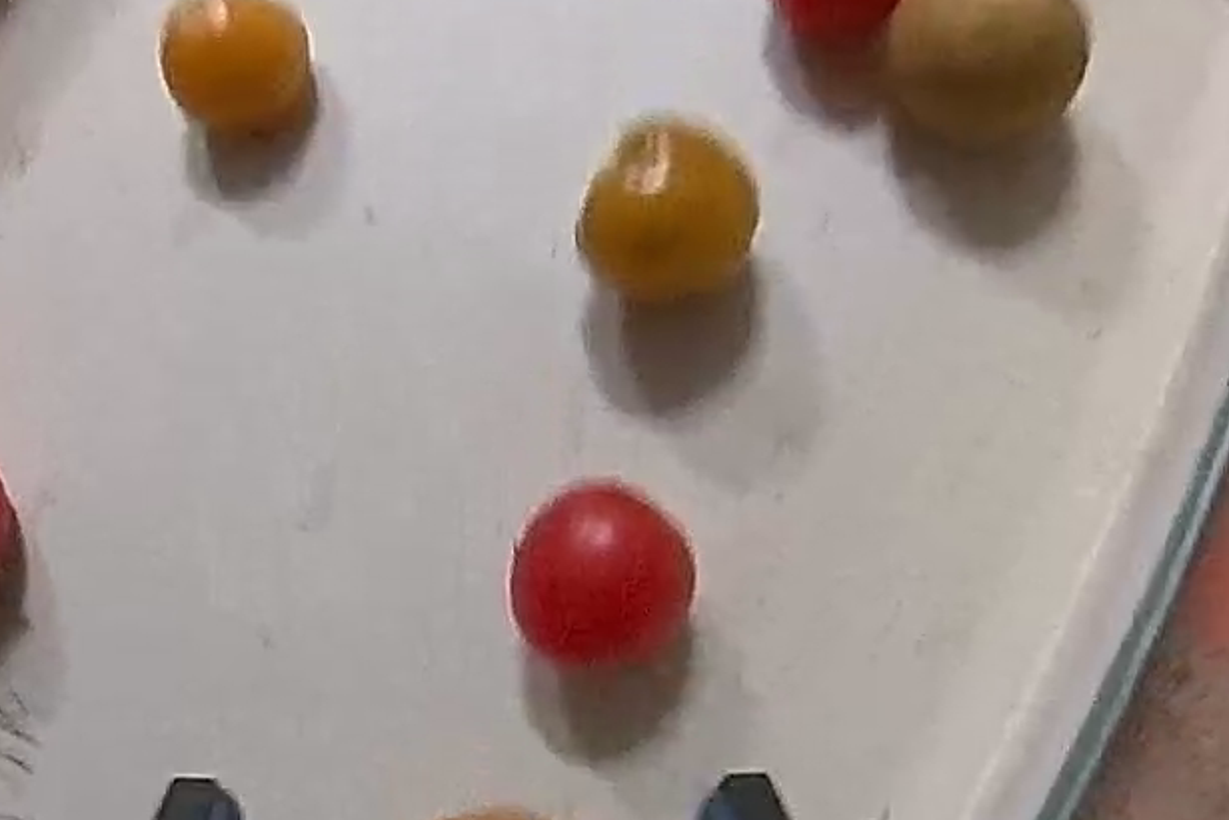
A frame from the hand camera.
Operator: Not the length, the width: how wide is the red tomato at (x=598, y=587) in inches? Format: JSON
Robot: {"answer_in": 0.8}
Operator: Checking: how far is the tan round fruit at (x=988, y=45) from my camera right now in inches? Format: JSON
Robot: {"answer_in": 5.2}
Operator: Estimate the camera's range to the red tomato at (x=598, y=587). Use inches. Format: JSON
Robot: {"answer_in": 5.4}
